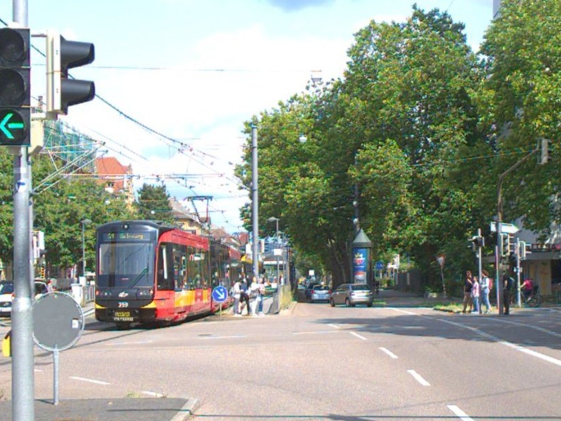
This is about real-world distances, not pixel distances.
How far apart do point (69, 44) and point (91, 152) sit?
42.0 metres

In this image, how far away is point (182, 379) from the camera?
17770 millimetres

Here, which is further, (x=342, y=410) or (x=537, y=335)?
(x=537, y=335)

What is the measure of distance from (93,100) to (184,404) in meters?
5.50

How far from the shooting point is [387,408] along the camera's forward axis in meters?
13.4

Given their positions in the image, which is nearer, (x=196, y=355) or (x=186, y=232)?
(x=196, y=355)

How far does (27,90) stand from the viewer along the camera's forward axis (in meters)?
8.01

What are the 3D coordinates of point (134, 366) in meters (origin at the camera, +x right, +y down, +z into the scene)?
(-2.68, 2.72, 20.54)

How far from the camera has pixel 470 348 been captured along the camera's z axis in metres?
25.4

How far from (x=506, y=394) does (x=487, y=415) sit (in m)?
2.78

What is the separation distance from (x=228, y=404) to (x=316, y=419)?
1.89 metres

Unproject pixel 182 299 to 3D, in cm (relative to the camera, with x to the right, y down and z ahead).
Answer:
(-384, 331, 4372)

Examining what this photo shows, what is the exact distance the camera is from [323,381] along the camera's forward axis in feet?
57.5

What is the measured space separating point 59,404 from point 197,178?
3720 centimetres

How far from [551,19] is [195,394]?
49.3m

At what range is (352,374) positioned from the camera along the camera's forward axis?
62.0ft

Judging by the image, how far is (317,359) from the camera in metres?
22.2

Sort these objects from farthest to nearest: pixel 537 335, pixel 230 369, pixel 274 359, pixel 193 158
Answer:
1. pixel 193 158
2. pixel 537 335
3. pixel 274 359
4. pixel 230 369

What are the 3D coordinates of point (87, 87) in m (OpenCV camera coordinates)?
(-1.40, -0.85, 8.22)

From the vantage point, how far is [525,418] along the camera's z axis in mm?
12184

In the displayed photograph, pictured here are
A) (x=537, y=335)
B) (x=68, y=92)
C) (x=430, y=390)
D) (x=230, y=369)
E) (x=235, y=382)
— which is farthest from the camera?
(x=537, y=335)

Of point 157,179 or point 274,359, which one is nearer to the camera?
point 274,359

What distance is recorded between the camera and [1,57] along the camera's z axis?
795 centimetres
